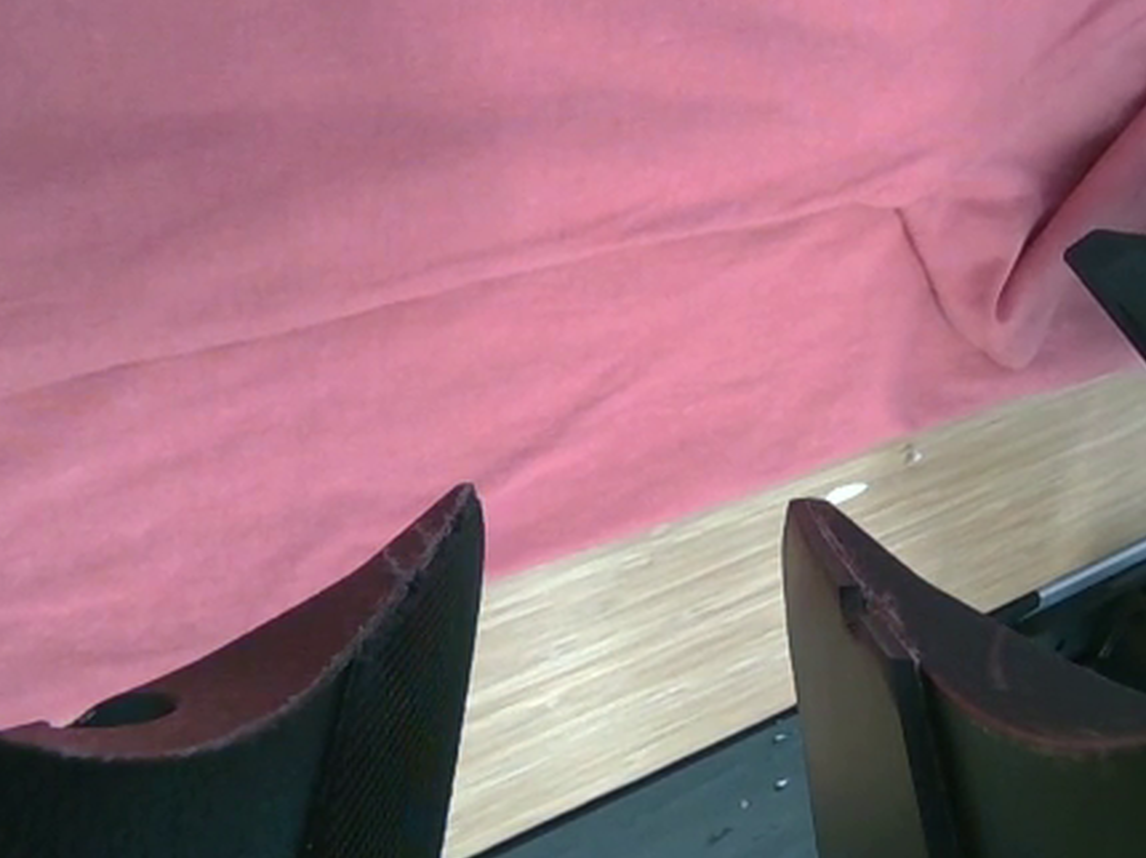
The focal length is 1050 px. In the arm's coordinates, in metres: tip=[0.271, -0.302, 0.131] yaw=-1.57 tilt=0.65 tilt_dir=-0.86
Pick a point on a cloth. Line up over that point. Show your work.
Cloth: at (603, 126)
Where the gripper would land: (393, 260)
Offset right in the picture ≈ 0.053 m
Offset up in the picture ≈ 0.025 m
Picture right, in the arm's axes = (cos(yaw), sin(yaw)) = (cos(-1.57), sin(-1.57)) = (0.001, -1.000)
Picture up, in the arm's axes = (-sin(yaw), cos(yaw)) = (1.000, 0.001)
Move = offset right × picture right + offset up × picture up = 0.053 × (0.001, -1.000) + 0.025 × (1.000, 0.001) = (0.025, -0.053) m
Goal = tip + move = (0.271, -0.302) + (0.025, -0.053) = (0.296, -0.355) m
Distance to move = √(0.025² + (-0.053)²) = 0.059 m
Lined up already (within 0.02 m)? 0.059 ≥ 0.02, so no
